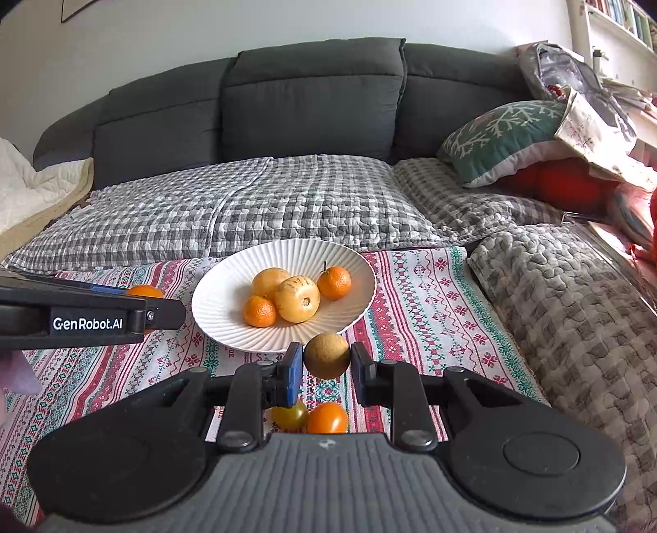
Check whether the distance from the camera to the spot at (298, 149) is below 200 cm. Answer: yes
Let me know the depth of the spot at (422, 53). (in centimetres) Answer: around 78.1 cm
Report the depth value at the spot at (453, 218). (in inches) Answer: around 18.3 in
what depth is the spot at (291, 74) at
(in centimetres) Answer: around 81.3 cm
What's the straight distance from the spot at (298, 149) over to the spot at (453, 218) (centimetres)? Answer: around 58.5 cm
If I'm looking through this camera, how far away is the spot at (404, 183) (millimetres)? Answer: around 750 mm
